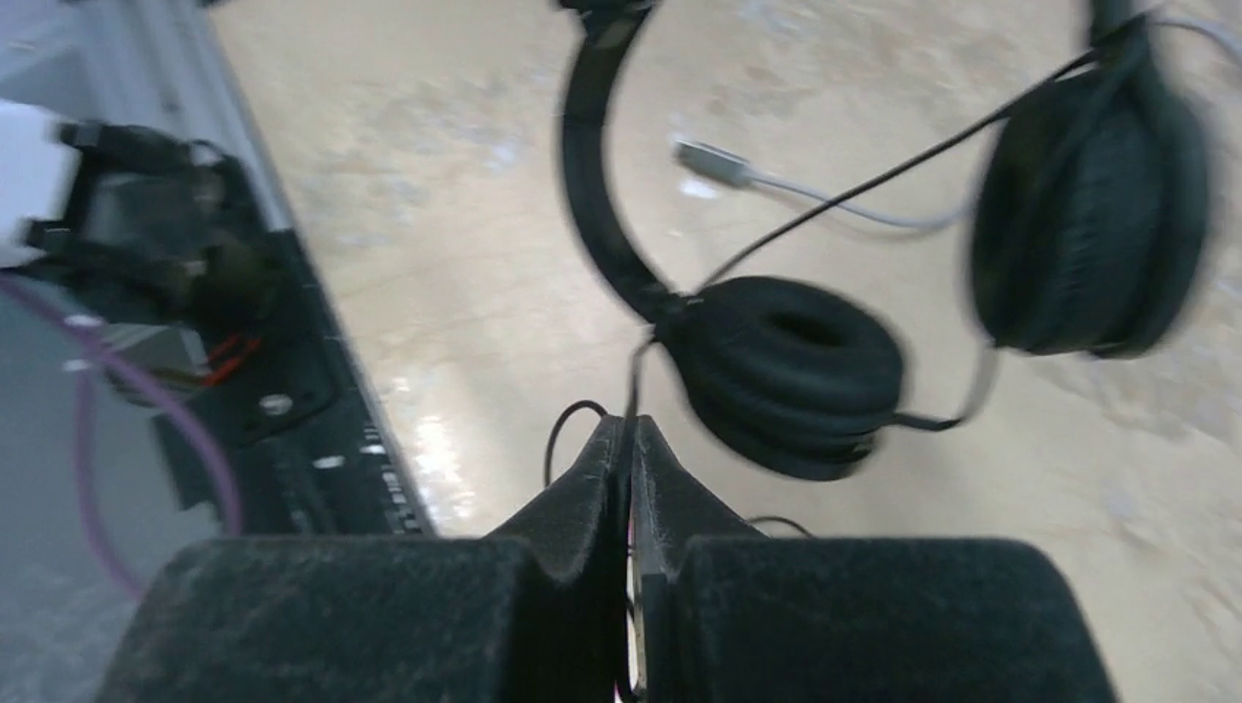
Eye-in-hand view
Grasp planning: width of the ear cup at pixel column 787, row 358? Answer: 7 centimeters.
